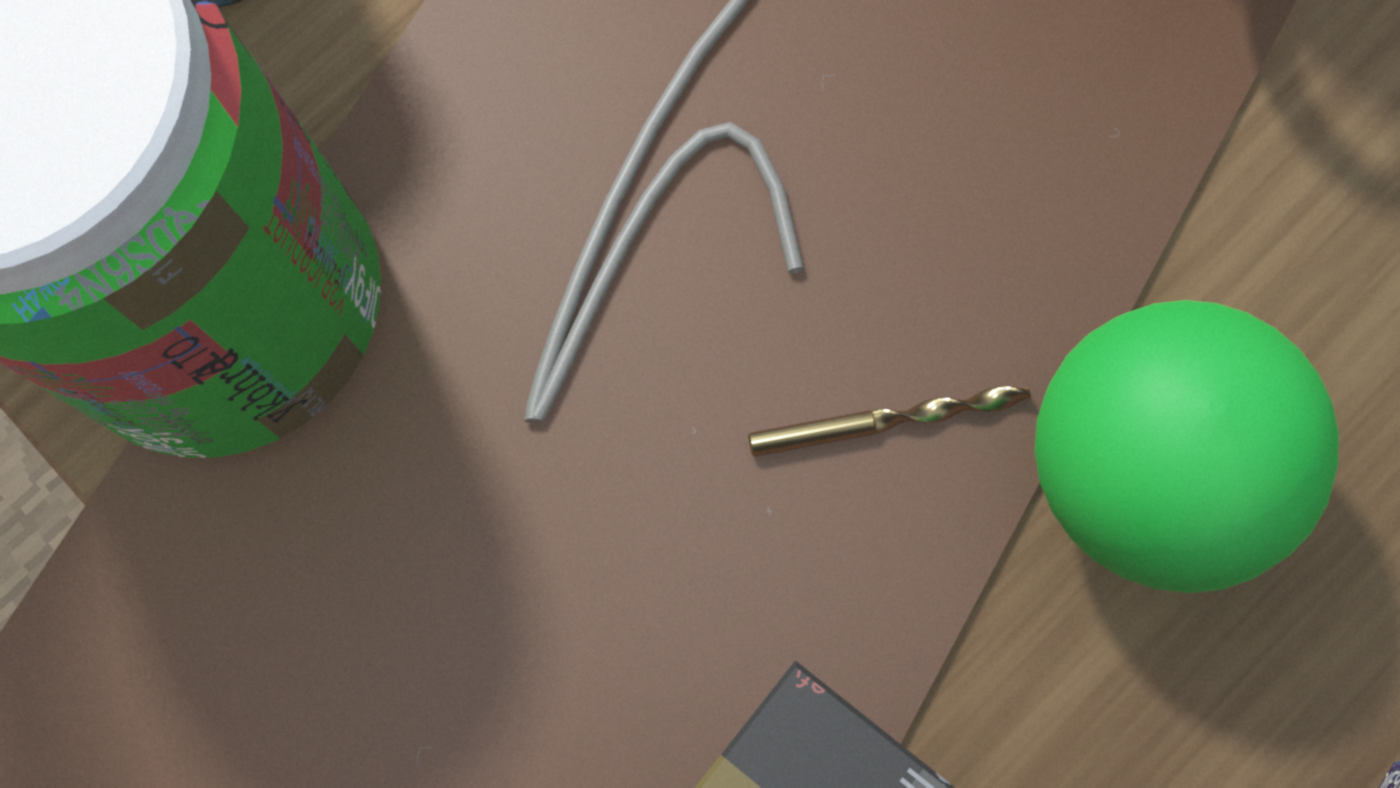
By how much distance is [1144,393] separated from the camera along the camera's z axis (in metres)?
0.348

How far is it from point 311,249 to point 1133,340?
18.6cm

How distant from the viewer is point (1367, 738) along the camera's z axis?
38.8 centimetres

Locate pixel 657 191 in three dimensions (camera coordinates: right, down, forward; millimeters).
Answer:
(-11, -54, 433)

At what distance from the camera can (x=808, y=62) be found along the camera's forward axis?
1.459ft

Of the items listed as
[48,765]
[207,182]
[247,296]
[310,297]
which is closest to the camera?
[207,182]

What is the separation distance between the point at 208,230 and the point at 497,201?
0.125m

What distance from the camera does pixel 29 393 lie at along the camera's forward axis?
0.437 metres

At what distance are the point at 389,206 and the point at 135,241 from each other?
0.132 meters

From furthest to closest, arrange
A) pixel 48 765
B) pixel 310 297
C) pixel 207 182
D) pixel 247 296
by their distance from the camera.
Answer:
pixel 48 765 → pixel 310 297 → pixel 247 296 → pixel 207 182

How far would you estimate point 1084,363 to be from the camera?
1.193ft

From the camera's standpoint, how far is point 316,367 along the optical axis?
40.2cm

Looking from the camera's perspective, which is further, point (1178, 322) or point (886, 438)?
point (886, 438)

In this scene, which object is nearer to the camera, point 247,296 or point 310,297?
point 247,296

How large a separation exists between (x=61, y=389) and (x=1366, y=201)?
1.070ft

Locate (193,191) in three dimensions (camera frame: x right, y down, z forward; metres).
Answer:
(-0.099, -0.039, 0.318)

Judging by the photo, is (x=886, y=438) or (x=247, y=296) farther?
(x=886, y=438)

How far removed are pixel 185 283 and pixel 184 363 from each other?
0.032m

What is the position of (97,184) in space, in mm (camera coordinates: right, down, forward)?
(-111, -39, 300)

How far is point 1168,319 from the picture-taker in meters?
0.359

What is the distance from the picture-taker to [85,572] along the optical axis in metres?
0.419

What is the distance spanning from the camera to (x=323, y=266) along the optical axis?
1.255 ft

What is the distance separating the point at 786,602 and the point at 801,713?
0.171 m
